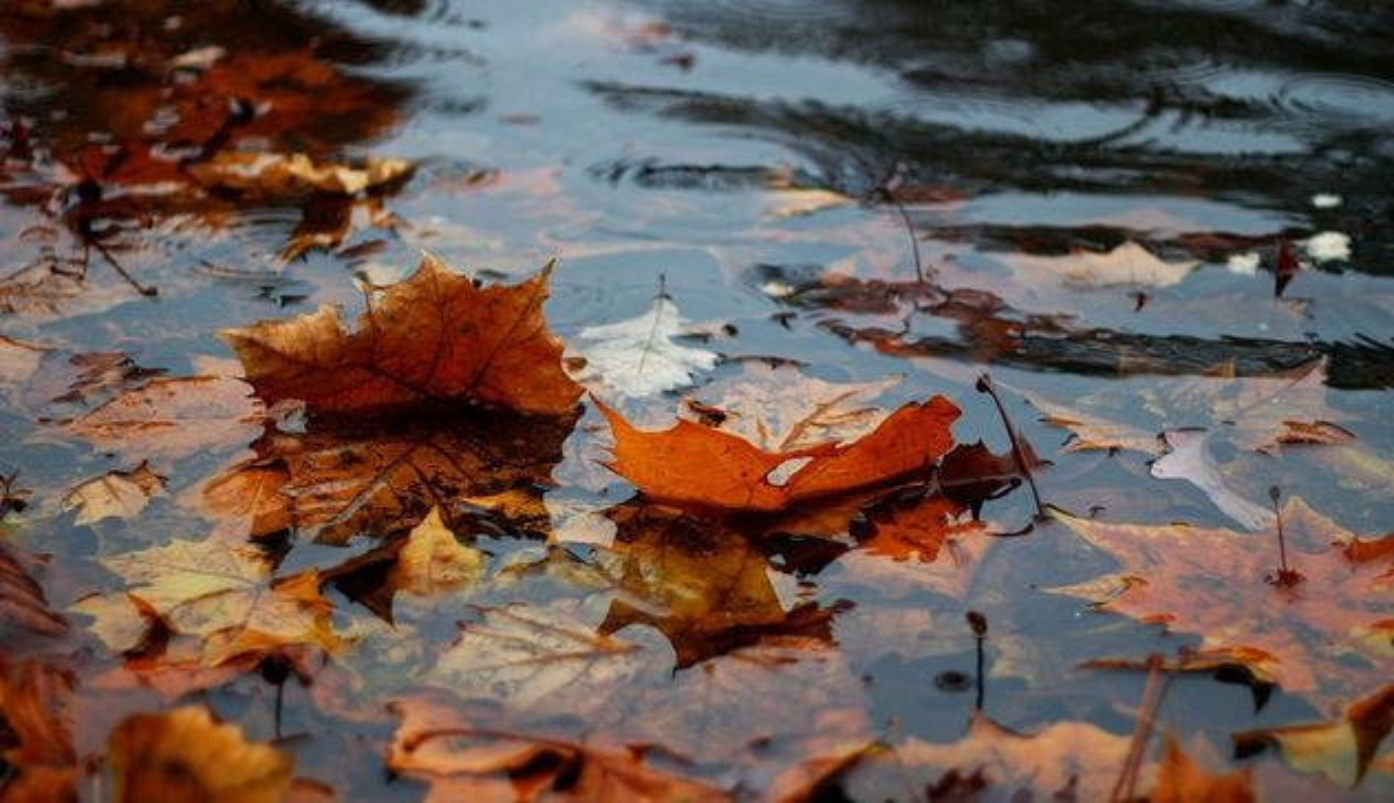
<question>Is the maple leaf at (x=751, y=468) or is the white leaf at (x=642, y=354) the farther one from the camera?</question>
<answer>the white leaf</answer>
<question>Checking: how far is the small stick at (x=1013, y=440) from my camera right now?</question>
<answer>70.6cm</answer>
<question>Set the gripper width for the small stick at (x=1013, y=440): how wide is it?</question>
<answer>0.3cm</answer>
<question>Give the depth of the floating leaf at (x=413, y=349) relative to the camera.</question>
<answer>73.1cm</answer>
